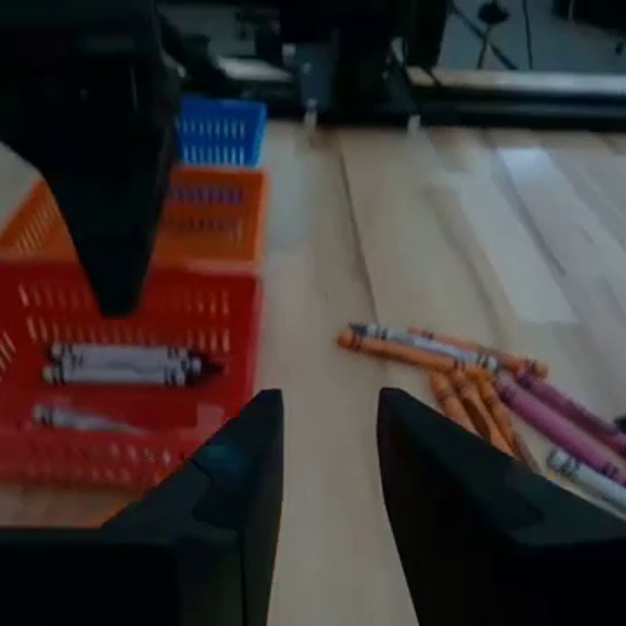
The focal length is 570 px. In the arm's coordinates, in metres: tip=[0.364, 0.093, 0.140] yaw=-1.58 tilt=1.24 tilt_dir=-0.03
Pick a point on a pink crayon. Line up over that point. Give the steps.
Pink crayon: at (548, 423)
Going straight down, the gripper lands: below the image
Offset right in the image ~ 0.142 m
Offset up in the image ~ 0.122 m
Image right, in the arm's axes = (cos(yaw), sin(yaw)) = (cos(-1.58), sin(-1.58)) = (-0.009, -1.000)
Image up, in the arm's axes = (-sin(yaw), cos(yaw)) = (1.000, -0.009)
Move = offset right * image right + offset up * image up = 0.142 * (-0.009, -1.000) + 0.122 * (1.000, -0.009) = (0.121, -0.143) m
New position = tip + move = (0.364, 0.093) + (0.121, -0.143) = (0.485, -0.050) m
Length of the move = sqrt(0.121**2 + (-0.143)**2) = 0.187 m
Lined up before moving (within 0.02 m)? 0.187 >= 0.02, so no
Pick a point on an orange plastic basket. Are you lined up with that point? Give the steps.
Orange plastic basket: at (207, 237)
Going straight down, the gripper lands: below the image
Offset right in the image ~ -0.052 m
Offset up in the image ~ 0.281 m
Image right, in the arm's axes = (cos(yaw), sin(yaw)) = (cos(-1.58), sin(-1.58)) = (-0.009, -1.000)
Image up, in the arm's axes = (-sin(yaw), cos(yaw)) = (1.000, -0.009)
Move = offset right * image right + offset up * image up = -0.052 * (-0.009, -1.000) + 0.281 * (1.000, -0.009) = (0.281, 0.049) m
New position = tip + move = (0.364, 0.093) + (0.281, 0.049) = (0.645, 0.142) m
Length of the move = sqrt(0.281**2 + 0.049**2) = 0.285 m
Lined up (within 0.02 m)? 0.285 >= 0.02, so no
